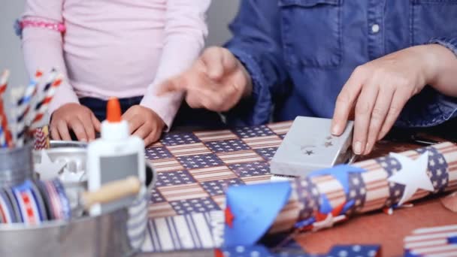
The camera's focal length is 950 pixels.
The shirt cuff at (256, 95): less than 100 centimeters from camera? nope
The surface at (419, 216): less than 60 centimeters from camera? nope
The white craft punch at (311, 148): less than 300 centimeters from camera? yep
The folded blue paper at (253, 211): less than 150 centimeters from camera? yep
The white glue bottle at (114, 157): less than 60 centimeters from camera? nope
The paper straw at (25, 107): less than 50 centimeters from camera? nope
